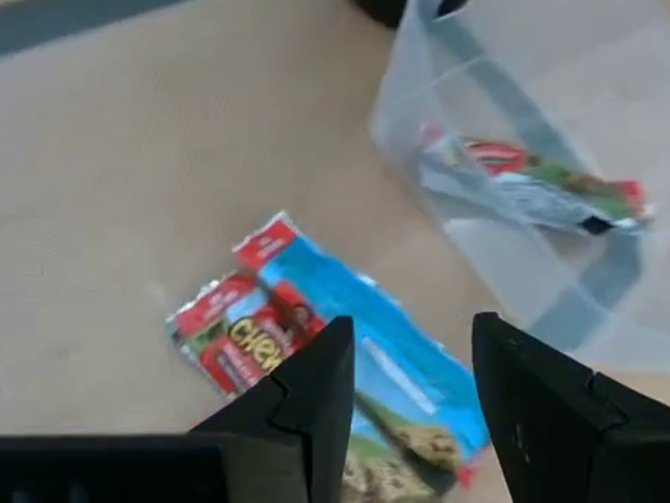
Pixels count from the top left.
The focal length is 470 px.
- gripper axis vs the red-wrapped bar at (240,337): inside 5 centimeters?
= Nope
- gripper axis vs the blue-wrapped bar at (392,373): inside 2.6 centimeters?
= Nope
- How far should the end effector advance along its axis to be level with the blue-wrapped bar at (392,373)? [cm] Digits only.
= 6.4
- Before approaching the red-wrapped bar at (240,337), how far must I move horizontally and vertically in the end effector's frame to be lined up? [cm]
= left: 6.0 / down: 4.0
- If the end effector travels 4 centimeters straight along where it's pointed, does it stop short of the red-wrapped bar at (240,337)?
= Yep
